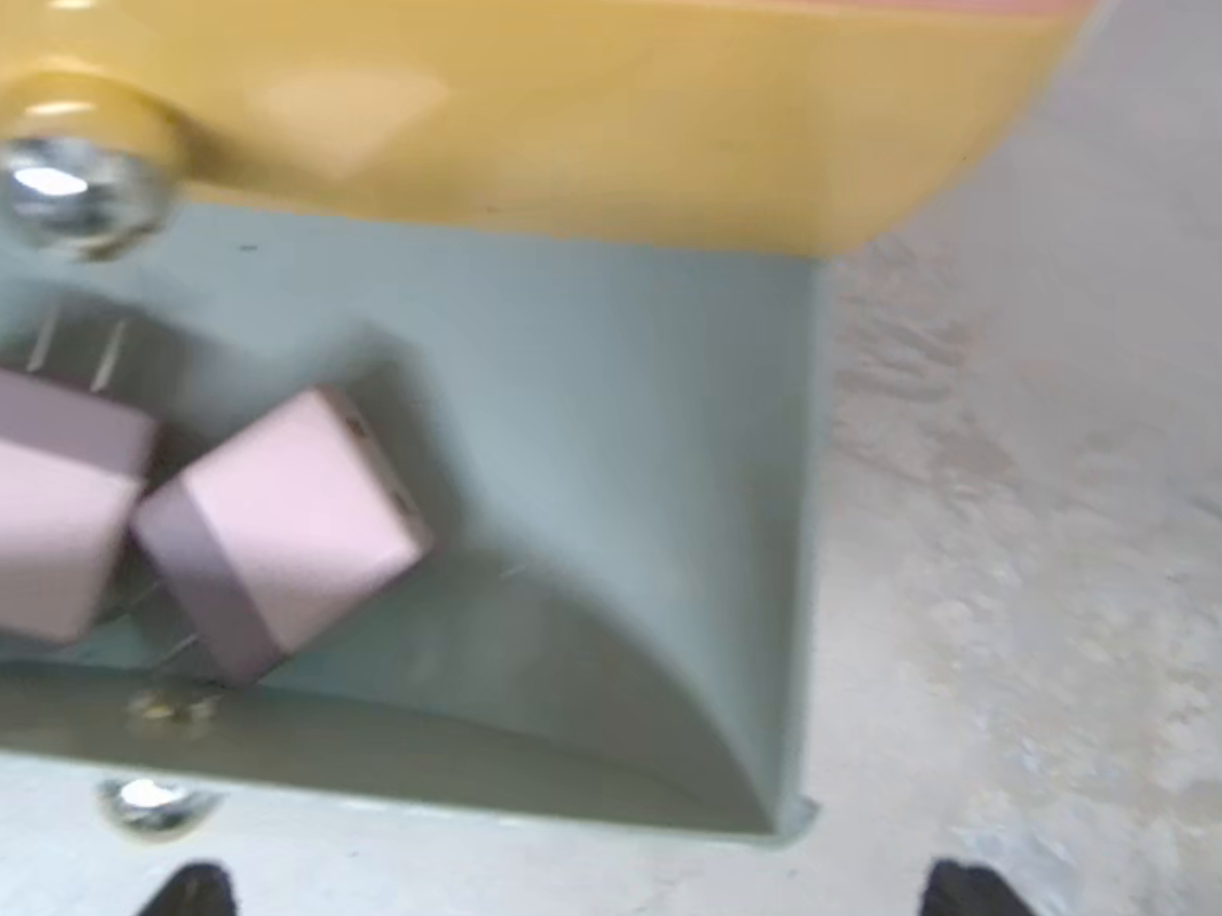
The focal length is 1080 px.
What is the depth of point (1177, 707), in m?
0.265
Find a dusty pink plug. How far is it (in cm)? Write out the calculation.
Position in the image: (287, 521)
Edge pixels: (177, 603), (387, 465)
Size in pixels = √((387 - 177)² + (603 - 465)²) = 251 px
True size ≈ 4.9 cm
Distance from the camera = focal length × true size / size in pixels = 1080 × 4.9 / 251 = 21.1 cm
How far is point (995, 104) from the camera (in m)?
0.112
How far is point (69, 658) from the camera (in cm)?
22.8
